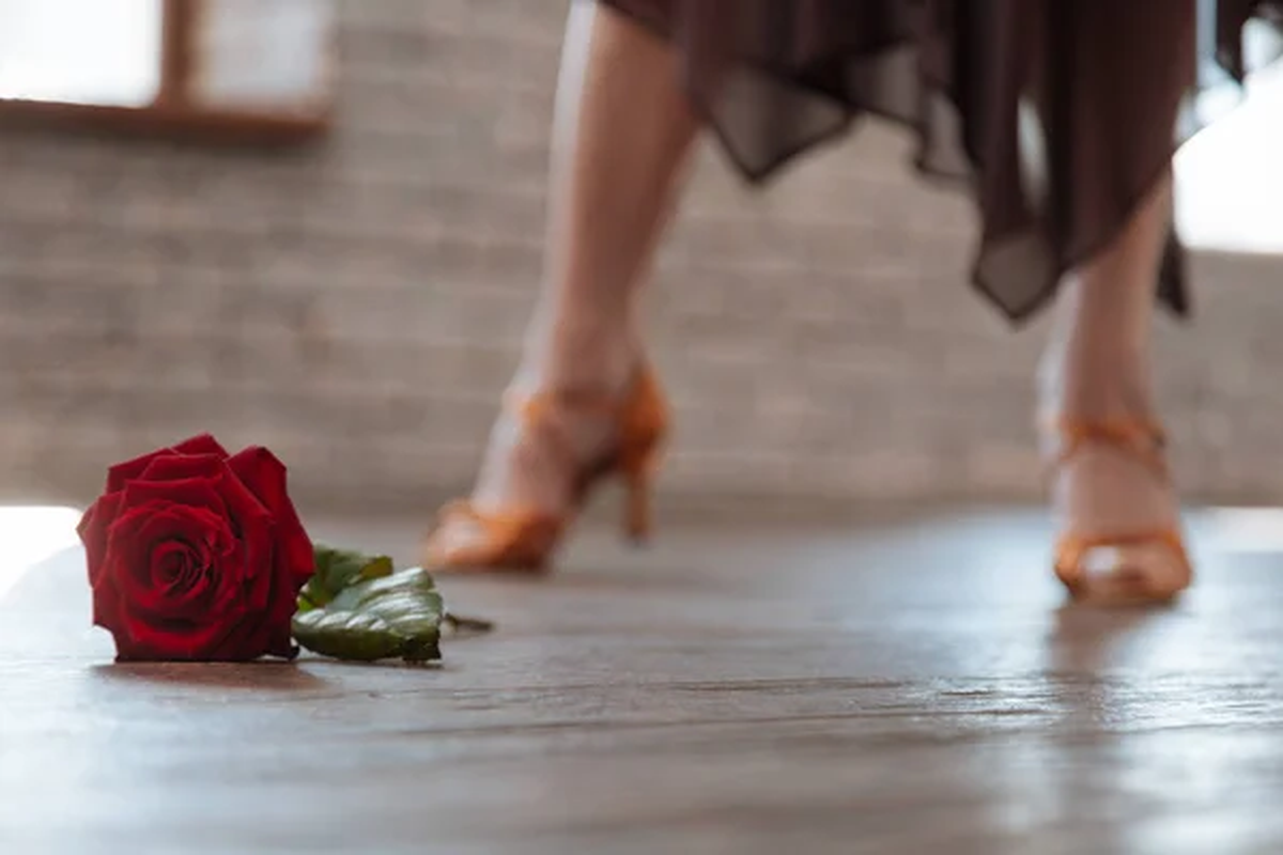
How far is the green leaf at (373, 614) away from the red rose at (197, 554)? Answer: Somewhere around 7.6 centimetres.
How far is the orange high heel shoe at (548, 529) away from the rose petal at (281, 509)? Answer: Somewhere around 55.7 centimetres.
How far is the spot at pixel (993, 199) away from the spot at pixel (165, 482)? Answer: Somewhere around 57.1 centimetres.
